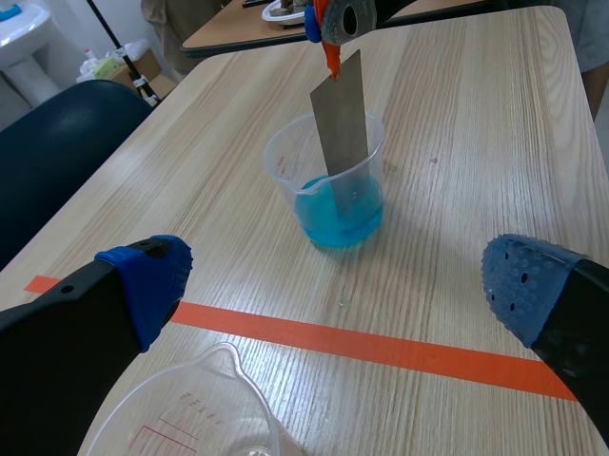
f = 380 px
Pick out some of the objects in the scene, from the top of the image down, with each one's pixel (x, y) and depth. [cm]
white plate: [296, 18], 67.6 cm
white sink: [21, 35], 180.6 cm
cardboard box: [147, 65], 204.8 cm
dark chair: [47, 155], 55.4 cm
clear plastic measuring cup: [343, 209], 28.2 cm
orange tape strip: [533, 376], 21.8 cm
clear plastic measuring cup: [206, 406], 26.1 cm

